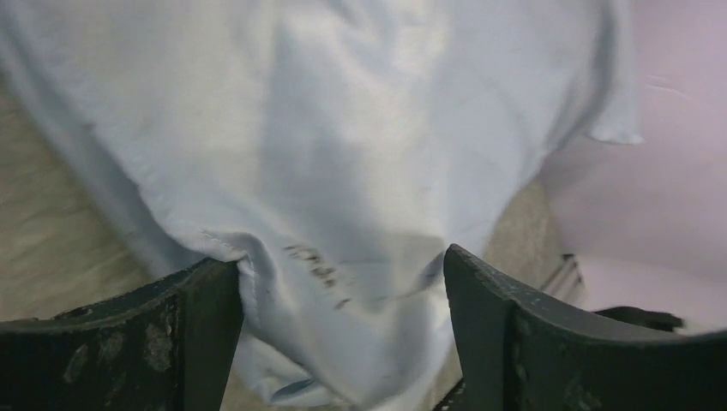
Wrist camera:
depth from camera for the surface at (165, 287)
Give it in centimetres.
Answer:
approximately 9.6 centimeters
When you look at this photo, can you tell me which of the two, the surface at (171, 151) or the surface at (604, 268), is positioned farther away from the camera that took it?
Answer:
the surface at (604, 268)
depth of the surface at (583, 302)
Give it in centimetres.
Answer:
approximately 68.8 centimeters
